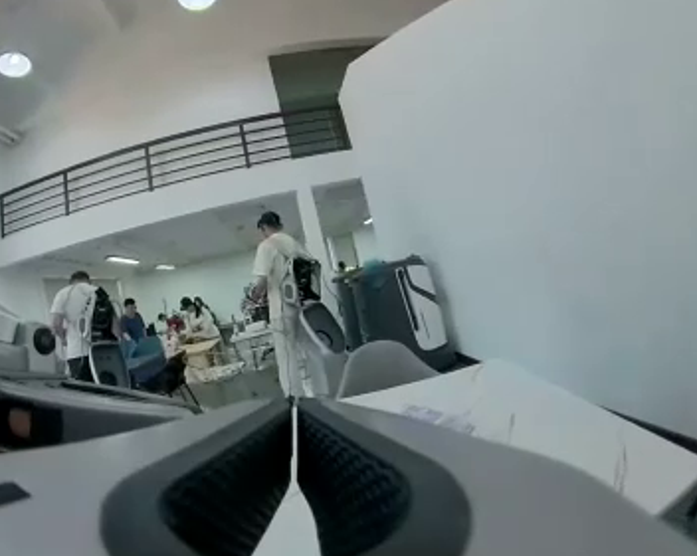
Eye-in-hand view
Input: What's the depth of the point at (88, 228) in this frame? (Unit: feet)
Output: 10.8 feet
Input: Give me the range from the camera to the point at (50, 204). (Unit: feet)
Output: 10.1 feet
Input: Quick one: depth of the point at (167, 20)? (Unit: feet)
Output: 10.6 feet
